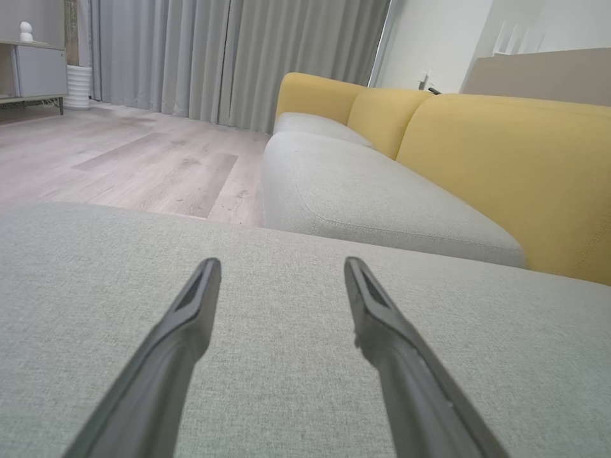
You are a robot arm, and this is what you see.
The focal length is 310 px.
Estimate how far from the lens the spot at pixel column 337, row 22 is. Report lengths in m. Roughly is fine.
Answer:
3.2
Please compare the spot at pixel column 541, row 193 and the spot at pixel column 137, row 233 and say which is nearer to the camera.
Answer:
spot at pixel column 137, row 233
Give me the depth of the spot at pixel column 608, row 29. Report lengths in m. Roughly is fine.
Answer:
1.3
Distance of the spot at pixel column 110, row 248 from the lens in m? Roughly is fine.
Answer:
0.3
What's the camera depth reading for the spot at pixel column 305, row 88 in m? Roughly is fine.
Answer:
2.7
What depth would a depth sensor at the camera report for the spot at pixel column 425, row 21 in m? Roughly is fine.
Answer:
2.4
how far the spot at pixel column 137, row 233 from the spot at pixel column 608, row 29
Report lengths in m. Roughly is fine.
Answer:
1.9
